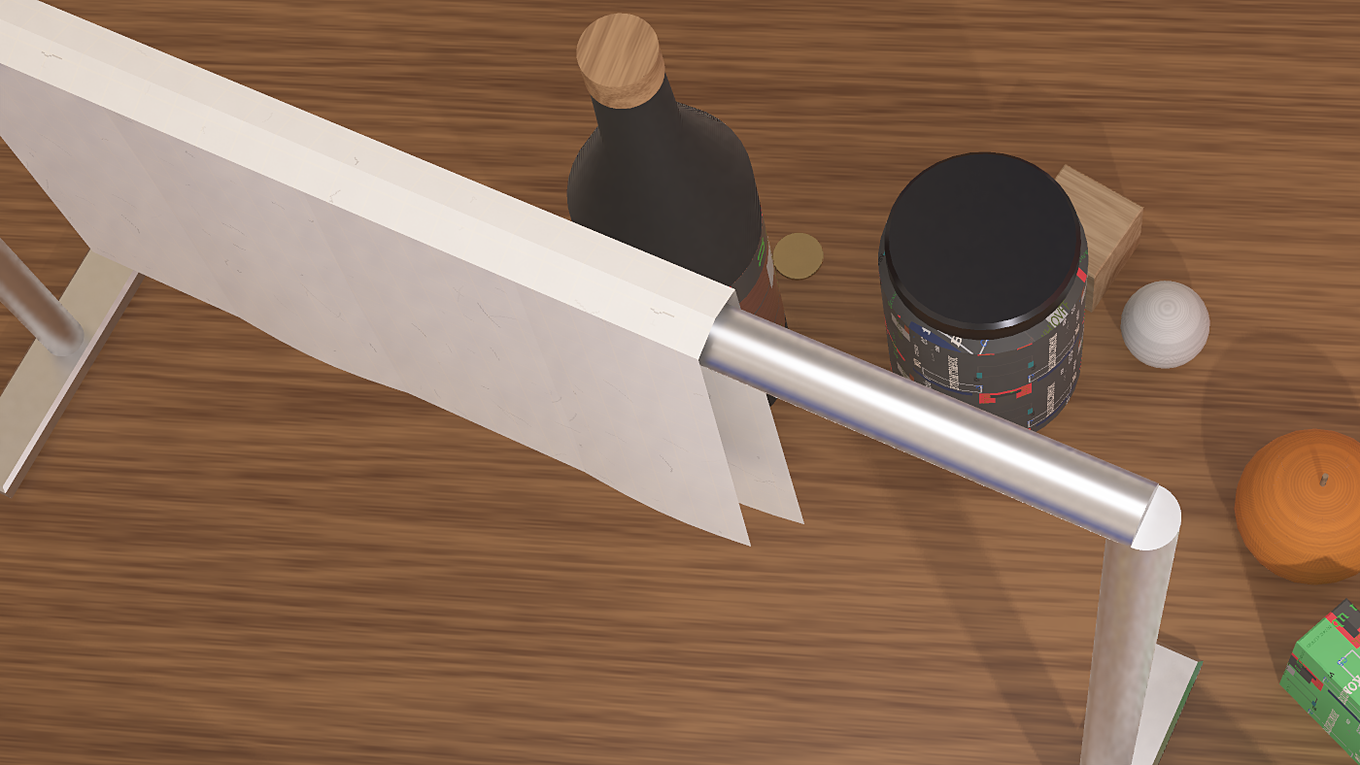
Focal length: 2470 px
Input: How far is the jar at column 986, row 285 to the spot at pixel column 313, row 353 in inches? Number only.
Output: 11.2
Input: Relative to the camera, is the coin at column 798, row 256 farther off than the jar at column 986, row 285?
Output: yes
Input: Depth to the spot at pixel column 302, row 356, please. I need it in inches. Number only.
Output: 47.0
